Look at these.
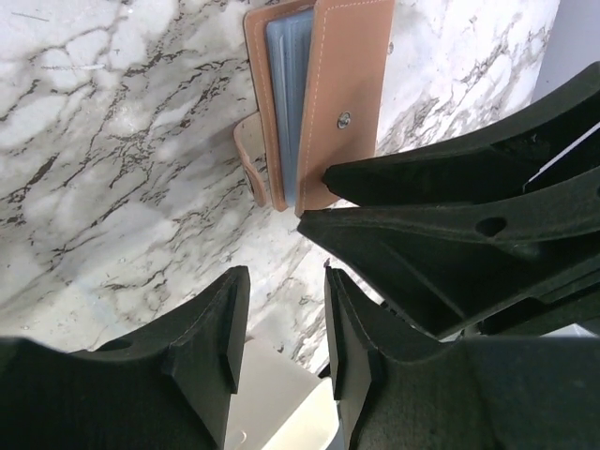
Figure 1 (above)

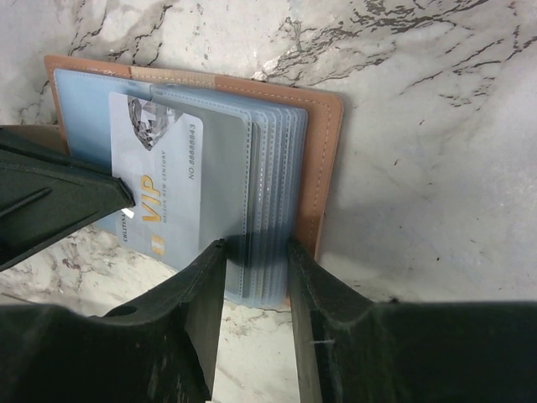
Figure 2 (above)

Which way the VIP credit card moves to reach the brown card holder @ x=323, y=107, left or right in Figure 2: right.
